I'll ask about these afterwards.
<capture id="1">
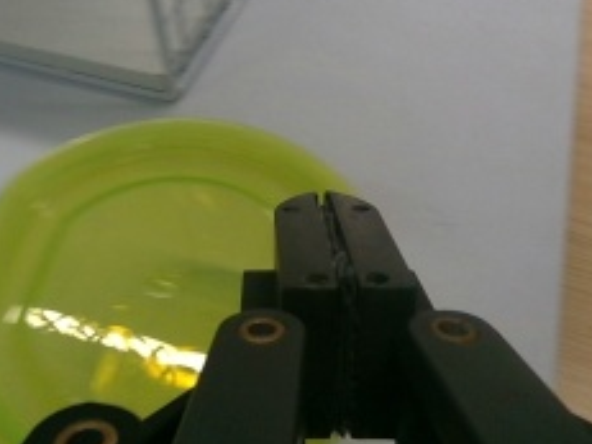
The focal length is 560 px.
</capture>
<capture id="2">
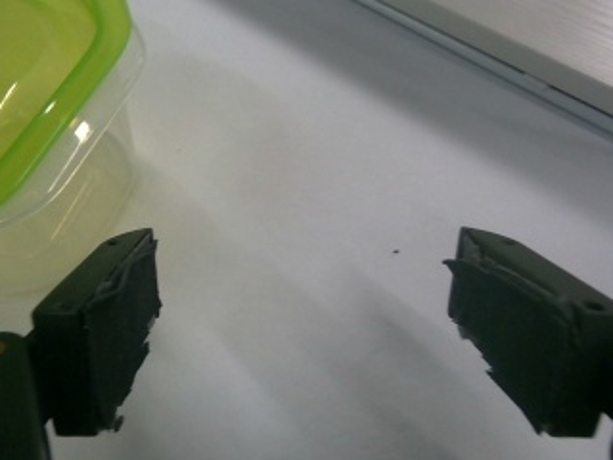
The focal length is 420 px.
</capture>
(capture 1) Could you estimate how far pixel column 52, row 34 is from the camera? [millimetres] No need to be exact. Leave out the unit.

262

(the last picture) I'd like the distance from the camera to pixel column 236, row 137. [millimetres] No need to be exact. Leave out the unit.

156

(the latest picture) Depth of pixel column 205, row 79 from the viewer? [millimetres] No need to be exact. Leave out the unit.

169

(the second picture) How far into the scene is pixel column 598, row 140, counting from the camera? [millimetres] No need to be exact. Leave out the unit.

161

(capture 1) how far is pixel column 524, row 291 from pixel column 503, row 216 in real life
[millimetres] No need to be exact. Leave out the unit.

33

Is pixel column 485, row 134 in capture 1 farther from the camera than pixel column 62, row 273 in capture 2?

yep

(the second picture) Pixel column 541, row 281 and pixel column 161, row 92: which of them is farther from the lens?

pixel column 161, row 92

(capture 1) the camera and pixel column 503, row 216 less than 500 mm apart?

yep

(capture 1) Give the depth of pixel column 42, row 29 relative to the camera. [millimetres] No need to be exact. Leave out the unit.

264

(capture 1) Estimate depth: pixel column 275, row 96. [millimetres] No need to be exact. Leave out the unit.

259

